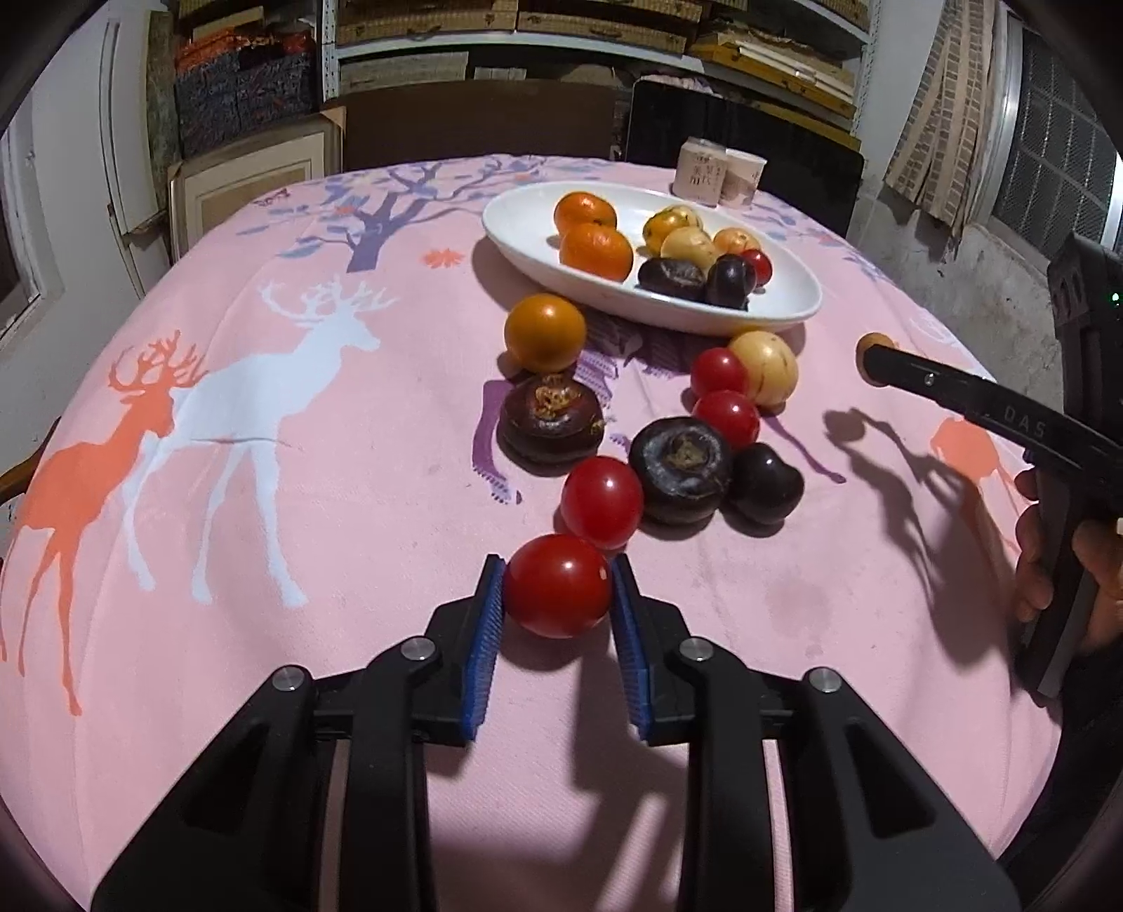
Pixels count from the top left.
1. Set the gripper width for the red tomato: how wide is it?
Options: 5.4 cm | 2.8 cm
2.8 cm
2. Which of these is closer to the viewer: the pale yellow fruit near <764, 367> or the red tomato?
Options: the red tomato | the pale yellow fruit
the red tomato
3. The pale yellow fruit near <764, 367> to the orange fruit near <544, 333>, how far?
Options: 22.7 cm | 11.1 cm | 5.4 cm | 2.7 cm
11.1 cm
4. What's the range from the camera to the orange fruit near <544, 333>?
Options: 7.0 cm | 18.7 cm | 11.4 cm
18.7 cm
